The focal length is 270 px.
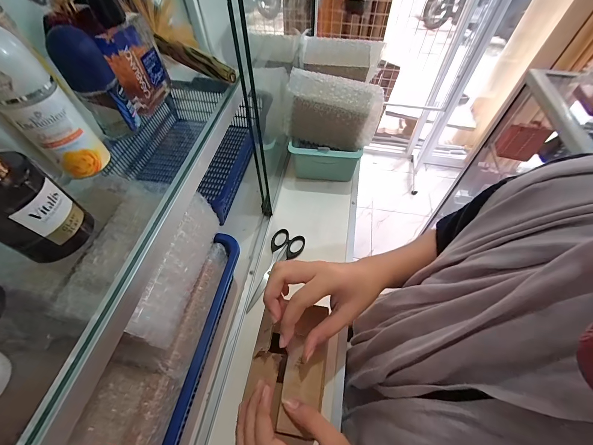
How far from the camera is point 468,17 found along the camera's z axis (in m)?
1.373

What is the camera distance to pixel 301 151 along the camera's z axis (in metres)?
0.491

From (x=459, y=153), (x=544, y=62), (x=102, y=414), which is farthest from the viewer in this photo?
(x=459, y=153)

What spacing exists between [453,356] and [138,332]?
10.73 inches

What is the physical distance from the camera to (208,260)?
0.367 m

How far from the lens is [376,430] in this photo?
29.2cm

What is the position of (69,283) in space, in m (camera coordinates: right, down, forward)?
(-0.217, 0.059, 0.260)

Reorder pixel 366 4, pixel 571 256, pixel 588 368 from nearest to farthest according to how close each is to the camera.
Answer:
pixel 588 368
pixel 571 256
pixel 366 4

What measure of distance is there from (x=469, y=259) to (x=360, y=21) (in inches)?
58.33

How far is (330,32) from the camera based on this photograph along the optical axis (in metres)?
1.365

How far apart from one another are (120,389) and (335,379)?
0.251 metres

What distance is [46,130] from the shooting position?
0.648 ft

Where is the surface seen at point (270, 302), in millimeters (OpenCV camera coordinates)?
(-25, 78, 263)

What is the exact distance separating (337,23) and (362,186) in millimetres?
954

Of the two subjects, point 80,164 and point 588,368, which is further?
point 80,164

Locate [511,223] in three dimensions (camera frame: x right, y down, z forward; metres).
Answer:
(0.179, 0.001, 0.226)

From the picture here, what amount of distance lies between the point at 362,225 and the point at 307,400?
1.509 m

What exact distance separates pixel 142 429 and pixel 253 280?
224mm

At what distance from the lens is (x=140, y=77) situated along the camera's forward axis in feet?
0.867

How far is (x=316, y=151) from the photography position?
1.613 ft

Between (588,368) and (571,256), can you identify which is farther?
(571,256)

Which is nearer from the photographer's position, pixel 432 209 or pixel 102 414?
pixel 102 414

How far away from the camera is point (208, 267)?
1.200 feet
